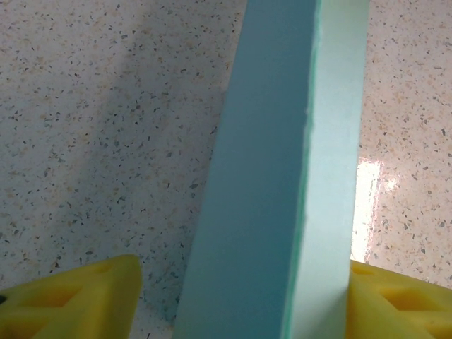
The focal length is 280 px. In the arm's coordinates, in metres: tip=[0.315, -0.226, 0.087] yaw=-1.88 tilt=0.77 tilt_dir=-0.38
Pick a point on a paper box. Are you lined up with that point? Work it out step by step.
Paper box: at (275, 177)
Going straight down, the gripper lands at: (229, 270)
Gap right in the picture ~ 0.010 m
Gap up in the picture ~ 0.025 m
Picture right, in the arm's axes = (cos(yaw), sin(yaw)) = (cos(-1.88), sin(-1.88)) = (-0.304, -0.953)
Picture up, in the arm's axes = (-sin(yaw), cos(yaw)) = (0.953, -0.304)
Move = gap right * picture right + gap up * picture up = 0.010 * (-0.304, -0.953) + 0.025 * (0.953, -0.304) = (0.021, -0.017) m
New position = tip + move = (0.315, -0.226) + (0.021, -0.017) = (0.336, -0.243) m
Length of the move = sqrt(0.021**2 + (-0.017)**2) = 0.027 m
Lined up (within 0.02 m)? 0.027 >= 0.02, so no
